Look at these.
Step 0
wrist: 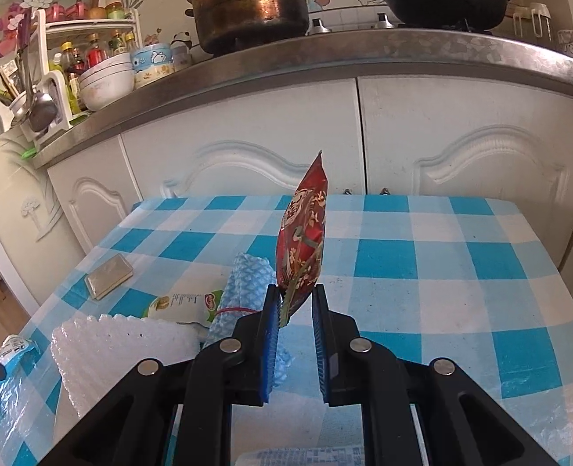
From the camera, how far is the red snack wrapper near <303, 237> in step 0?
roughly 11.6 centimetres
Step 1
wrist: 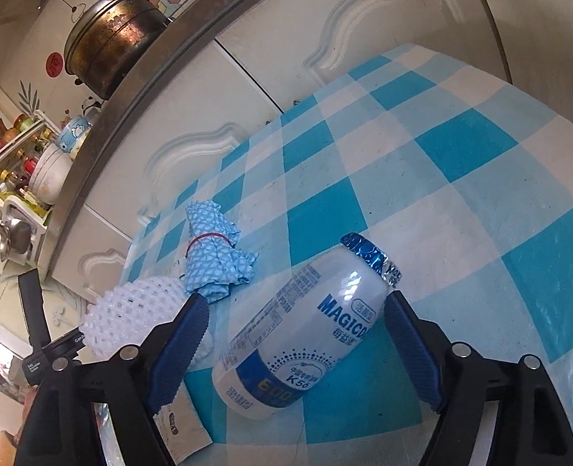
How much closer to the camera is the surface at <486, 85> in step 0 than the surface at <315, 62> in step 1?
10.0 centimetres
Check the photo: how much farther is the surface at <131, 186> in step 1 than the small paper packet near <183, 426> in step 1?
roughly 30.4 centimetres
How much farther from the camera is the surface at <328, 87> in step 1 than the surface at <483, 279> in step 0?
14.3 centimetres
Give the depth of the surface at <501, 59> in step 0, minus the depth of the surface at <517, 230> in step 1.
9.4 centimetres
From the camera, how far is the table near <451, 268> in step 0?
roughly 21.2 centimetres
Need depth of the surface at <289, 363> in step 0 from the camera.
roughly 16.9 centimetres
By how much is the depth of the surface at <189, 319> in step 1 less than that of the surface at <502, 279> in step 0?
9.1 centimetres
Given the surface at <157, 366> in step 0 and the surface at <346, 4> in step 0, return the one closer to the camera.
the surface at <157, 366> in step 0
